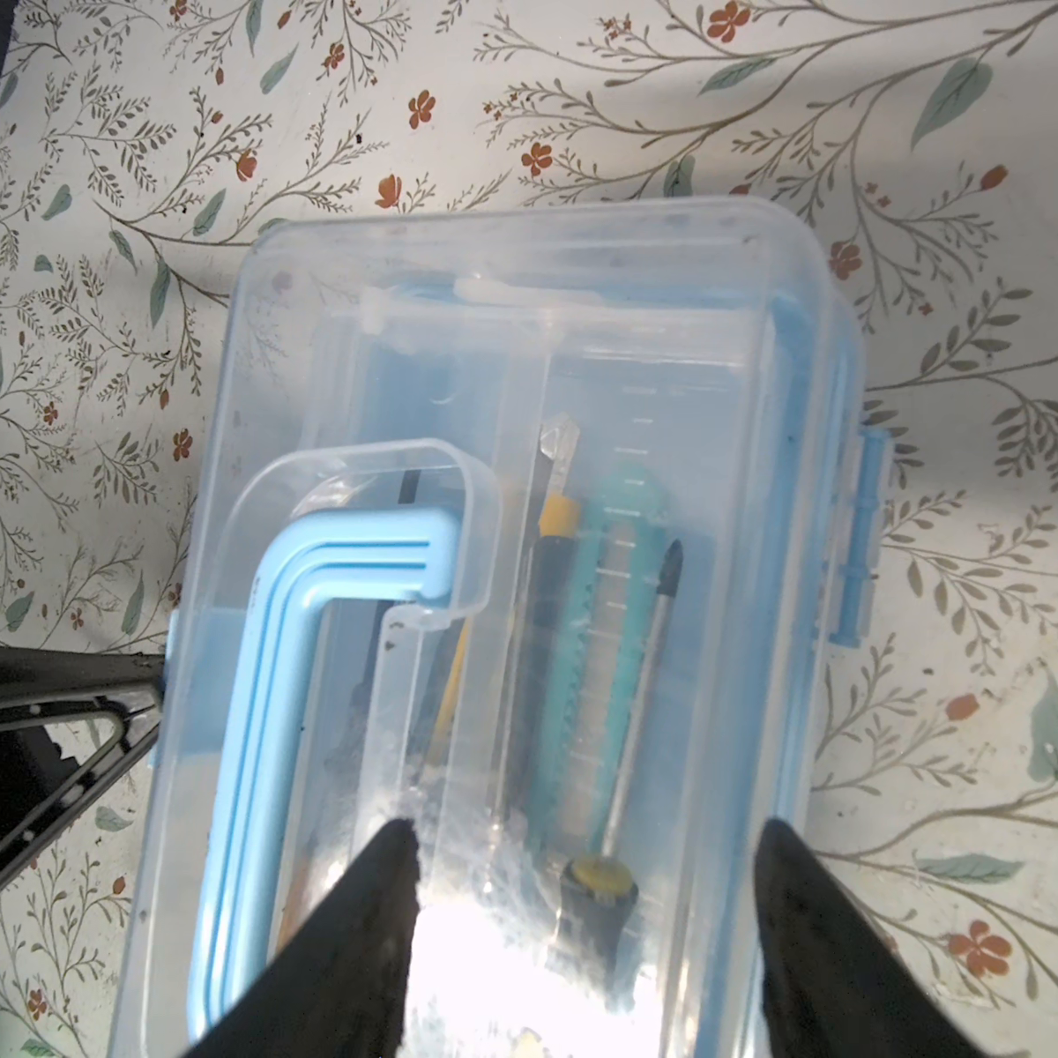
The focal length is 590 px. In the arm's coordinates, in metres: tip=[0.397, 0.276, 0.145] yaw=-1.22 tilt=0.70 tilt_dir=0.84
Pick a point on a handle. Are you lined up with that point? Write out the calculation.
Handle: at (282, 642)
Spot straight below the gripper: (714, 711)
Gap right in the image ≈ -0.072 m
Gap up in the image ≈ 0.030 m
Image right, in the arm's axes = (cos(yaw), sin(yaw)) = (cos(-1.22), sin(-1.22)) = (0.344, -0.939)
Image up, in the arm's axes = (-sin(yaw), cos(yaw)) = (0.939, 0.344)
Move = gap right * image right + gap up * image up = -0.072 * (0.344, -0.939) + 0.030 * (0.939, 0.344) = (0.003, 0.078) m
Target = tip + move = (0.397, 0.276) + (0.003, 0.078) = (0.400, 0.354) m
Distance to move = sqrt(0.003^2 + 0.078^2) = 0.078 m
Lined up (within 0.02 m)? 0.078 >= 0.02, so no
